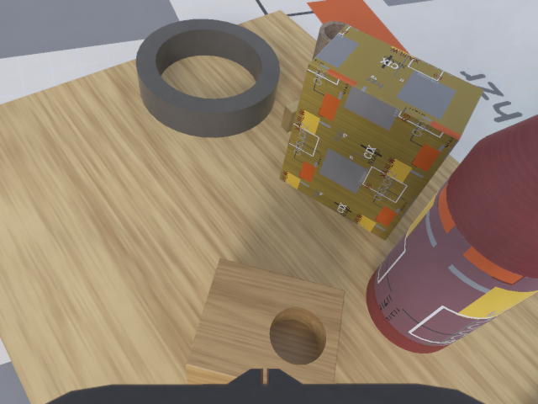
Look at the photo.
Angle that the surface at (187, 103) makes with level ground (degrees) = 0 degrees
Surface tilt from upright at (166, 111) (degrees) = 0 degrees
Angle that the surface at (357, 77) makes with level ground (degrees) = 0 degrees
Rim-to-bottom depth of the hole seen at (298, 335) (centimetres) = 1.6 cm
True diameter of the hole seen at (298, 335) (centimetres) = 2.5 cm
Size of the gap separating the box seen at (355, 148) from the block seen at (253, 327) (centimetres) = 7.0 cm
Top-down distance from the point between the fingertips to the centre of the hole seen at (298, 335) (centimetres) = 3.6 cm
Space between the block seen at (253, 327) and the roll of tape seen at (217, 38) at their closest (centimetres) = 11.6 cm
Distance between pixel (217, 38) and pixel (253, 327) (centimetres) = 24.0 cm
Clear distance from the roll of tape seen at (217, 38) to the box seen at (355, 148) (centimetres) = 3.8 cm
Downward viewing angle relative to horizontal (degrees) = 55 degrees
